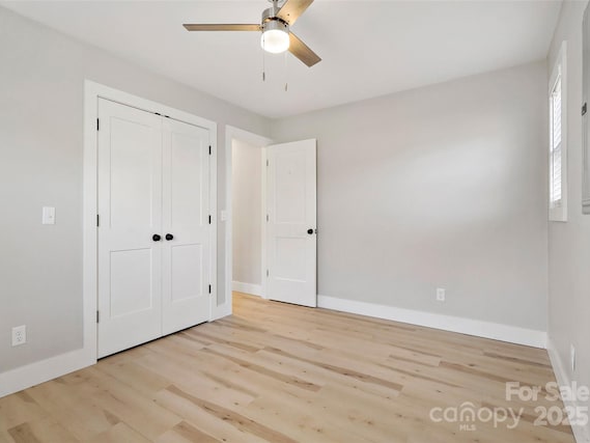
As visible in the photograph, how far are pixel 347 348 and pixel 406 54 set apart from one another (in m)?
2.59

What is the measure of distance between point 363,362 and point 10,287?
259cm

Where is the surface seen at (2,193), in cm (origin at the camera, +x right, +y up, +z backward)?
(-192, 18, -194)

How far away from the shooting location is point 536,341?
2865 millimetres

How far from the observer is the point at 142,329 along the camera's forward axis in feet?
9.13

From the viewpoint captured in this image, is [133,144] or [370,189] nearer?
[133,144]

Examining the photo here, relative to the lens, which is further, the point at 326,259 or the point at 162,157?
the point at 326,259

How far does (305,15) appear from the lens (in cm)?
211

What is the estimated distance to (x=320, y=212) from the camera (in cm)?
405

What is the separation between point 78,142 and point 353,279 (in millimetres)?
3108

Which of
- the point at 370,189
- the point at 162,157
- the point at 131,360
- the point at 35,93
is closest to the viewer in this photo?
the point at 35,93

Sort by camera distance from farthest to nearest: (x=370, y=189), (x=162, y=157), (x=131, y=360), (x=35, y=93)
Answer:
(x=370, y=189), (x=162, y=157), (x=131, y=360), (x=35, y=93)

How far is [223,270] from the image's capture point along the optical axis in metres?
3.63

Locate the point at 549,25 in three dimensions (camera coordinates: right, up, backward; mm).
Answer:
(1837, 1421, -2328)

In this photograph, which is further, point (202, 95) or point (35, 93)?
point (202, 95)

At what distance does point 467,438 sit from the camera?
1662 millimetres

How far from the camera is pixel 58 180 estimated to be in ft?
7.24

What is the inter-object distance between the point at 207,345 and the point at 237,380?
2.31 feet

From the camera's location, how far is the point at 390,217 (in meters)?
3.57

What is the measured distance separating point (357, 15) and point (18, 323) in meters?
3.11

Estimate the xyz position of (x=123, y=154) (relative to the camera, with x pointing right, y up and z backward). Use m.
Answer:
(-1.49, 0.59, -2.62)

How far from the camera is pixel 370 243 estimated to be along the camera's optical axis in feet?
12.1

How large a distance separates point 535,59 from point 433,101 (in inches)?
33.0
